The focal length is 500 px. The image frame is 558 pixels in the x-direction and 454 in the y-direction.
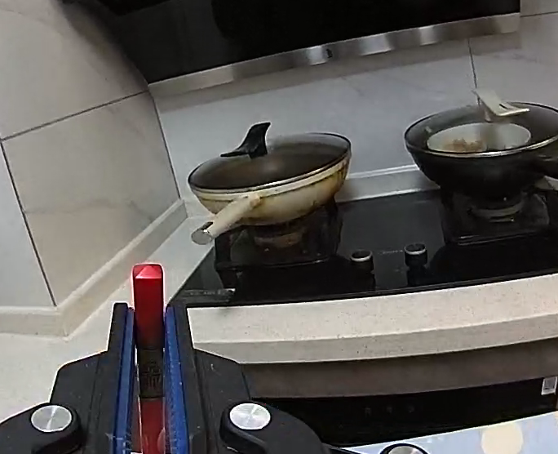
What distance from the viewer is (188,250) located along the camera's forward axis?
111.2 cm

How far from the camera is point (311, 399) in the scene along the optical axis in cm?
76.3

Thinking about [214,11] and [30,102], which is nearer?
[30,102]

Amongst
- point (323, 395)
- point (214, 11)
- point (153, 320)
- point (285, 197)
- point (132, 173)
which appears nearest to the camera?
point (153, 320)

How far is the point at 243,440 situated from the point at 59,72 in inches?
37.56

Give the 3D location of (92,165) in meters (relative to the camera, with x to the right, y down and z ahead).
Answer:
(-0.371, -0.123, 0.959)

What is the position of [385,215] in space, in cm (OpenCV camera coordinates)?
(23.0, -2.3, 107.0)

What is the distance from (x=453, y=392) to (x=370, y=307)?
0.188 metres

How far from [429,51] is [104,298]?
0.883 meters

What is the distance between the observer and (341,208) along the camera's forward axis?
115.5 cm

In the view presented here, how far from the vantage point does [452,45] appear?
41.84 inches

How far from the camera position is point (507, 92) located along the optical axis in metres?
1.073

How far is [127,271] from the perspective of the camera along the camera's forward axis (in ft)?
3.347

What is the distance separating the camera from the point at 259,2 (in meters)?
0.975

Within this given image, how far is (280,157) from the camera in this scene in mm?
928

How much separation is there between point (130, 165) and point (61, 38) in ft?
1.101

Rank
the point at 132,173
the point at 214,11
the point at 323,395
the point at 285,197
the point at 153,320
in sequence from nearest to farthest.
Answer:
the point at 153,320 < the point at 323,395 < the point at 285,197 < the point at 214,11 < the point at 132,173

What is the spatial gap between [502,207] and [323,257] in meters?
0.354

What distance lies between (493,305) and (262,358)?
0.347 metres

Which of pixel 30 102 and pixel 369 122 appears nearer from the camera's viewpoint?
pixel 30 102

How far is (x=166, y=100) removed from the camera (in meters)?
1.243

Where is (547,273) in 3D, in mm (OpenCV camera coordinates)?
(426, 77, 709)

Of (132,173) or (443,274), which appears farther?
(132,173)
